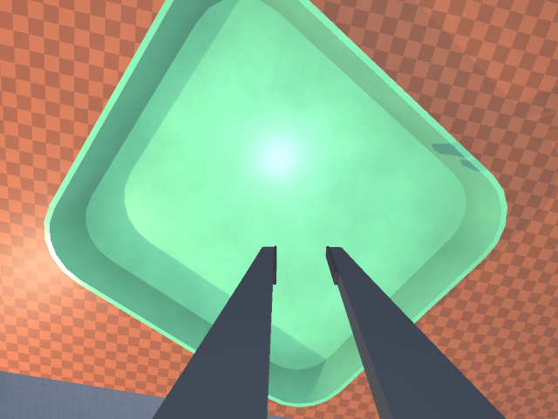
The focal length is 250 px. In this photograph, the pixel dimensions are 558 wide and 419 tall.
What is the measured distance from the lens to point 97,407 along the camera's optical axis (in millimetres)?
1199

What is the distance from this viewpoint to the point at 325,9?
0.529 ft

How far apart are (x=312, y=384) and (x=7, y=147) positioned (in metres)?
0.303

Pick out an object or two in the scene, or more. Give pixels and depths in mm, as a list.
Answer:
- tray [268,168]: 184 mm

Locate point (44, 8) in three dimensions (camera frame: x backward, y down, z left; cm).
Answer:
(-16.1, -13.0, 15.2)

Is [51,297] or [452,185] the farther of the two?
[51,297]

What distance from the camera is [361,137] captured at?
0.178 m

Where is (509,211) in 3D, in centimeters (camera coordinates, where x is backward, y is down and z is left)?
(-19.5, 0.2, -18.1)

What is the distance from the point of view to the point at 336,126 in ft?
0.579

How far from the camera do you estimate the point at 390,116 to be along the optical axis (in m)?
0.175

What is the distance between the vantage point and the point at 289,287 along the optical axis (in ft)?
0.686

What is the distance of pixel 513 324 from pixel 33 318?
1.397ft

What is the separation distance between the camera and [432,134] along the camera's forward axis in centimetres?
15.6

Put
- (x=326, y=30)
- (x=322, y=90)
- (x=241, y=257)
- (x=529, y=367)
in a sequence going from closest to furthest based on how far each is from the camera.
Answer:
1. (x=326, y=30)
2. (x=322, y=90)
3. (x=241, y=257)
4. (x=529, y=367)

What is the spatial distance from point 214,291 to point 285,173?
0.380 ft

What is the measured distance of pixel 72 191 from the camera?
16.5 cm

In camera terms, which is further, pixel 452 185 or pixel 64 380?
pixel 64 380

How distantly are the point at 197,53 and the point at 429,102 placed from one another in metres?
0.163
